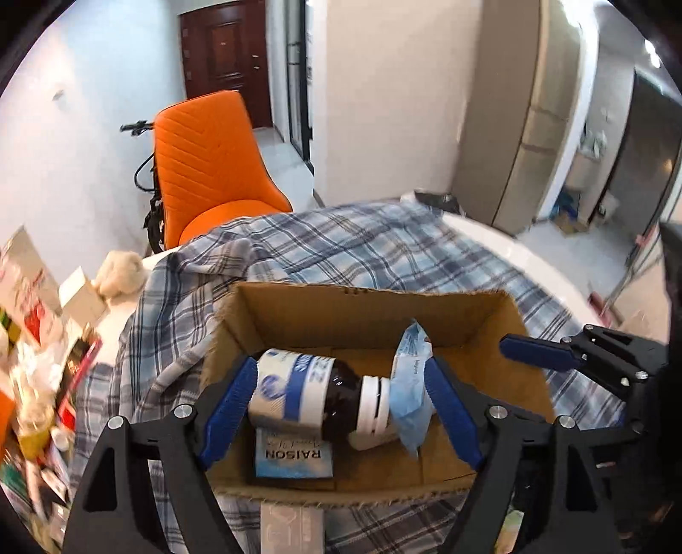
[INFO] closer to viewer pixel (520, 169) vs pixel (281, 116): pixel (520, 169)
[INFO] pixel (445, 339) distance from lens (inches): 8.9
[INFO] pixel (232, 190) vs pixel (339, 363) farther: pixel (232, 190)
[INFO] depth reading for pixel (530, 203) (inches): 56.7
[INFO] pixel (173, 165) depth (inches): 28.5
